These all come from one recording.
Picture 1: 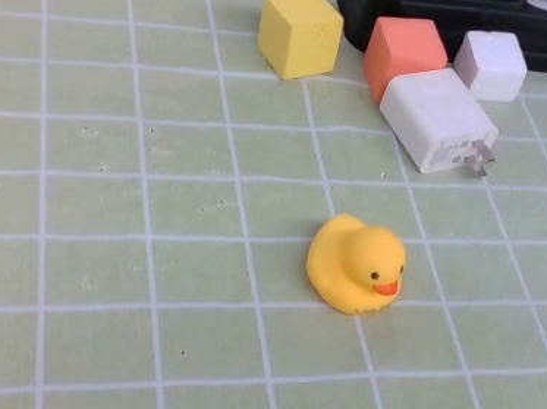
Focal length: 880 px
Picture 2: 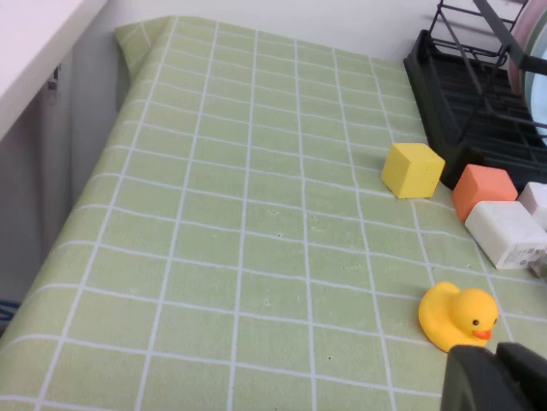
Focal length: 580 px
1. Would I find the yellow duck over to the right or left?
Right
